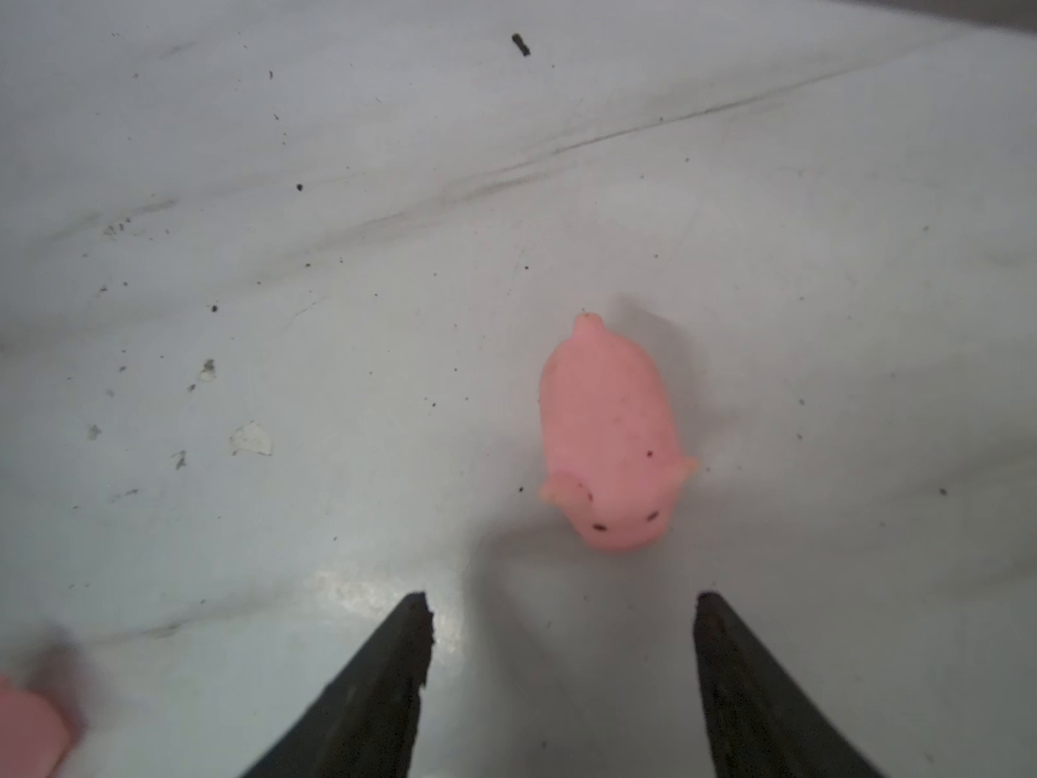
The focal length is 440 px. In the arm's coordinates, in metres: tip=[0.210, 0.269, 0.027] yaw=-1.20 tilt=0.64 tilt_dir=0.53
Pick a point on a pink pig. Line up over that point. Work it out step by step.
Pink pig: at (619, 468)
Where the gripper would land: (562, 590)
Offset right in the picture ≈ 0.015 m
Offset up in the picture ≈ 0.030 m
Picture right, in the arm's axes = (cos(yaw), sin(yaw)) = (cos(-1.20), sin(-1.20)) = (0.362, -0.932)
Picture up, in the arm's axes = (-sin(yaw), cos(yaw)) = (0.932, 0.362)
Move = offset right · picture right + offset up · picture up = 0.015 · (0.362, -0.932) + 0.030 · (0.932, 0.362) = (0.033, -0.003) m
New position = tip + move = (0.210, 0.269) + (0.033, -0.003) = (0.243, 0.266) m
Length of the move = √(0.033² + (-0.003)²) = 0.033 m
Lined up before moving (within 0.02 m)? 0.033 ≥ 0.02, so no
